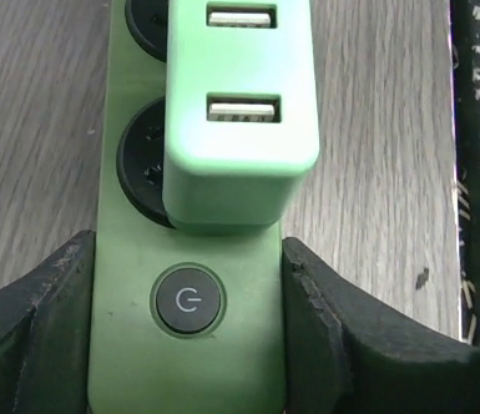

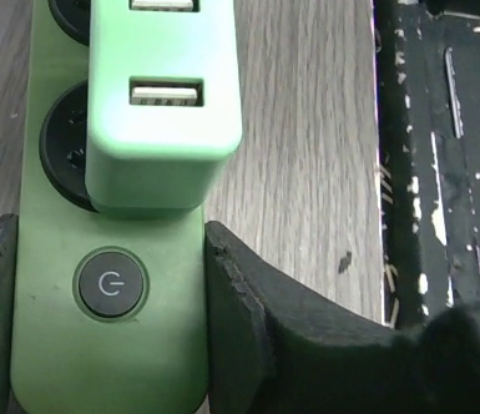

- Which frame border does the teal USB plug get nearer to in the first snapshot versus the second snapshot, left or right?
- Right.
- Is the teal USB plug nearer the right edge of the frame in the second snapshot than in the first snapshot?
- No.
